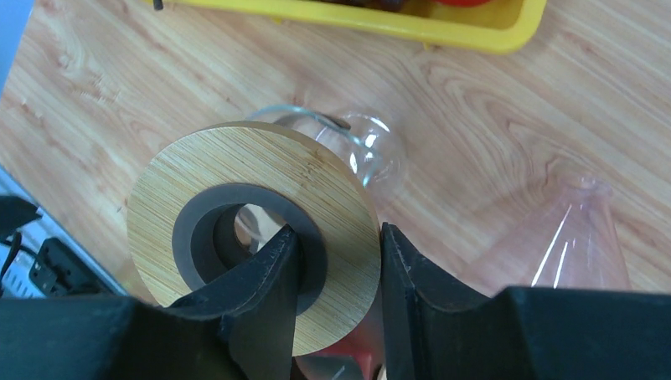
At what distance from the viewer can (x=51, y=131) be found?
0.410 metres

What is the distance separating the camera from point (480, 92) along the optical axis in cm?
26.5

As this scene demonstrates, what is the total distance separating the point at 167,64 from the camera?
348 millimetres

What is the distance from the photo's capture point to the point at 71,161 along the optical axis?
406 mm

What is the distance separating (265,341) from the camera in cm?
7.9

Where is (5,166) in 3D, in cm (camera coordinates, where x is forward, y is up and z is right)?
(44.1, 2.8, -40.6)

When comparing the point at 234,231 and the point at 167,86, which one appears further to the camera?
the point at 167,86

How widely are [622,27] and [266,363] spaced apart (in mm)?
295

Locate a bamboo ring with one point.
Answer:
[239, 168]

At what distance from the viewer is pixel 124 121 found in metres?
0.374

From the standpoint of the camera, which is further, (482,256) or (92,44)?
(92,44)

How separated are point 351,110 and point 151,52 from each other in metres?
0.214

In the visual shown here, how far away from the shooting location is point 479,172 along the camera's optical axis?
27.3 centimetres

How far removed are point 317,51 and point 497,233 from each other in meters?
0.206

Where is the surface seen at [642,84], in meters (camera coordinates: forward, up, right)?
(0.234, 0.070, 0.204)

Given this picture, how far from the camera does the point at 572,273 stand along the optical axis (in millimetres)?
262

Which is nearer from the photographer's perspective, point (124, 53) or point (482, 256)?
point (482, 256)

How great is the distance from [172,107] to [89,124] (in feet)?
0.377
